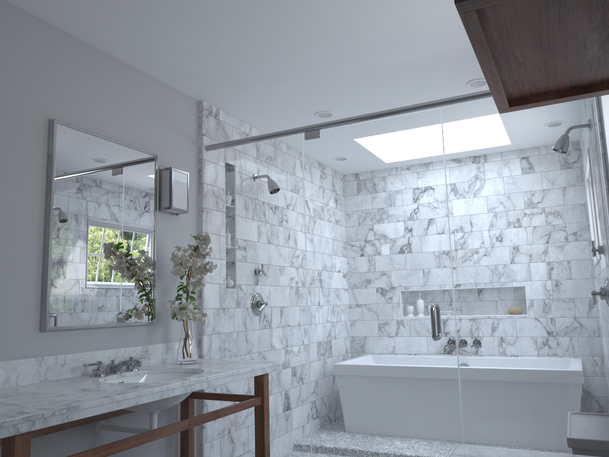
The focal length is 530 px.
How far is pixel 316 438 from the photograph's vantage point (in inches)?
226

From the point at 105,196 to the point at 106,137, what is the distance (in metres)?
0.31

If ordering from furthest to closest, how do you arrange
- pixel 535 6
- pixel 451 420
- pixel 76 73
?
pixel 451 420, pixel 76 73, pixel 535 6

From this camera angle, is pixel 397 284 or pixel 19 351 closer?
pixel 19 351

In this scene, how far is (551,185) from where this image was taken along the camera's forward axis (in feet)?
23.2

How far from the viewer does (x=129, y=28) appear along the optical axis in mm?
2590

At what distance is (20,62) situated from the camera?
93.4 inches

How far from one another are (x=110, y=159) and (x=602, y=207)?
4727mm

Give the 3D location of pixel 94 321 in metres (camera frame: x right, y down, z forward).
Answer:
(-1.03, 0.45, 2.57)

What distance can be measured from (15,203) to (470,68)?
8.35 feet

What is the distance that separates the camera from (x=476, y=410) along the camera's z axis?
527cm

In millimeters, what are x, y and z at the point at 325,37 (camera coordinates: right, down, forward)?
(109, -990, 2730)

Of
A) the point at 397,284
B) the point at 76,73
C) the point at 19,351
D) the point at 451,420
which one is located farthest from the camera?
the point at 397,284

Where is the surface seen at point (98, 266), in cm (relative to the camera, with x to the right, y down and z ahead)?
(-103, 19, 263)

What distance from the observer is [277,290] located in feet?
21.1

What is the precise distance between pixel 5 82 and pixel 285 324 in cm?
444

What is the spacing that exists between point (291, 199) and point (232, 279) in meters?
1.56

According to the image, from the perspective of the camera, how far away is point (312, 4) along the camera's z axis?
2431mm

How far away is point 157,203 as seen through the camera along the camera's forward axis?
3.09 metres

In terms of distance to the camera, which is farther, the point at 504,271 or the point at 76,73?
the point at 504,271

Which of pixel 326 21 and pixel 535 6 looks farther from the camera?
pixel 326 21

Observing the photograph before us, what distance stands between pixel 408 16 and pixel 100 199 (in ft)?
5.83

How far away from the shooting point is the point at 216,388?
5.69m
